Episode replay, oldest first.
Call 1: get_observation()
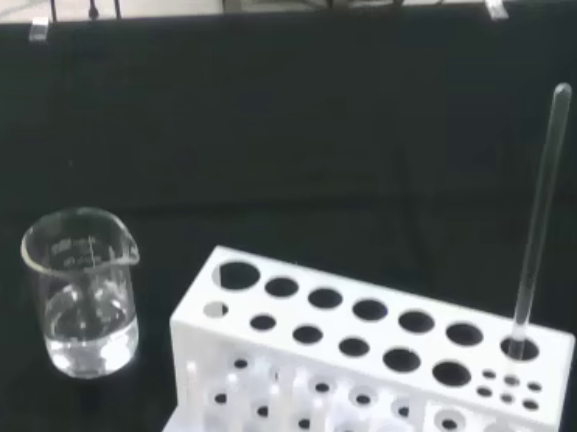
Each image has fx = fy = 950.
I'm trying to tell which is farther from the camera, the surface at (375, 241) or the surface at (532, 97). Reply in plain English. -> I'd go with the surface at (532, 97).
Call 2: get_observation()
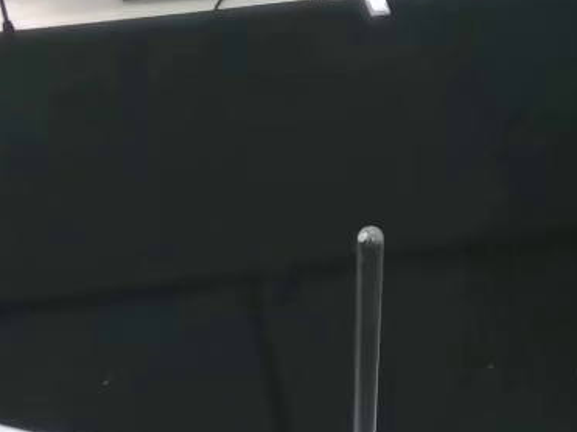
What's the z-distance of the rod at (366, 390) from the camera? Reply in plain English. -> The camera is 324 mm from the rod at (366, 390).
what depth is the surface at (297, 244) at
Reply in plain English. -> Maybe 641 mm.
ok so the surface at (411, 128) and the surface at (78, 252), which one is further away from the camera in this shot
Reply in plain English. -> The surface at (411, 128), I'd say.
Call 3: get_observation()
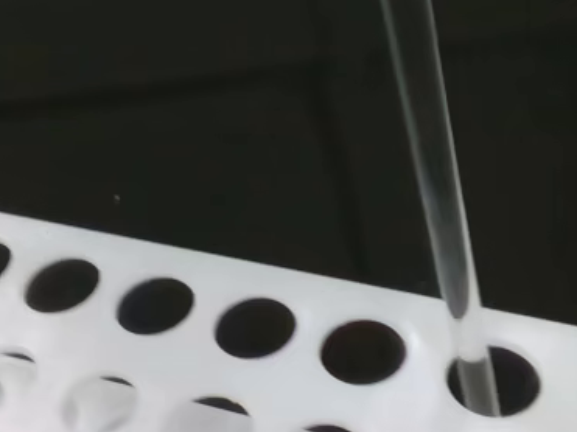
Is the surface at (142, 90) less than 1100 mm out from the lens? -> Yes
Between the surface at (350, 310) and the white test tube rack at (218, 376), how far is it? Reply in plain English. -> Around 38 mm.
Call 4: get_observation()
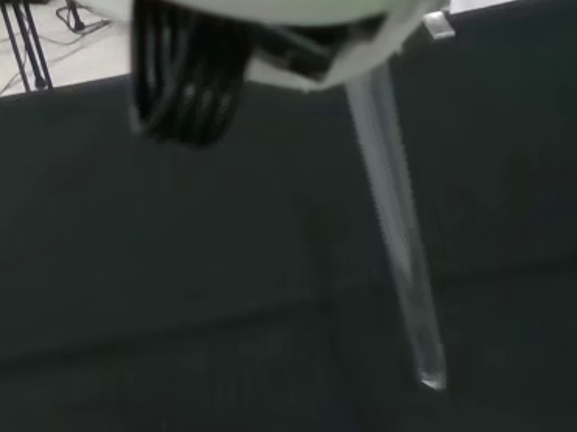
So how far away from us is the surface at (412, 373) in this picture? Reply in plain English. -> 484 mm, roughly.
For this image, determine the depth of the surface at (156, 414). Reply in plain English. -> Estimated at 480 mm.
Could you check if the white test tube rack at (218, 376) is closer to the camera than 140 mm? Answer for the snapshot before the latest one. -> No
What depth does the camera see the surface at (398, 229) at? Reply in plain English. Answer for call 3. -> About 385 mm.
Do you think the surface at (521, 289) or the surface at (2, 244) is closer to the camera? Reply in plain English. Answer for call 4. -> That would be the surface at (521, 289).
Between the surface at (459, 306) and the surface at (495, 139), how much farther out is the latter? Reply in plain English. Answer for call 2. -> by 126 mm
